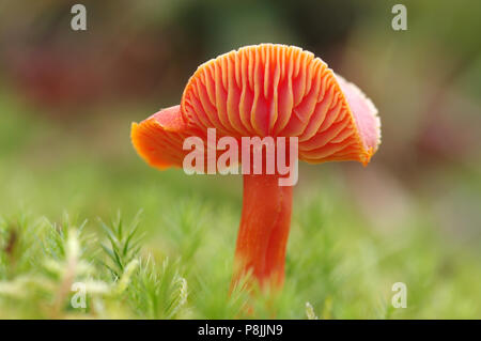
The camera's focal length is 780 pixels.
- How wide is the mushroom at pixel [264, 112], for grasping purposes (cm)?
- Around 3.4cm across.
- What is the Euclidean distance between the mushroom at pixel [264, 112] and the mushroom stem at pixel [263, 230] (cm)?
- Looks like 1.8cm.
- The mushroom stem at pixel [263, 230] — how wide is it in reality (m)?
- 0.007m, roughly.
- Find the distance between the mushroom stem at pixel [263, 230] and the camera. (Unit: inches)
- The camera is 4.6in from the mushroom stem at pixel [263, 230].
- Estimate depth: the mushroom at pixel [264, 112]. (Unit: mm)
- It's 109mm away.
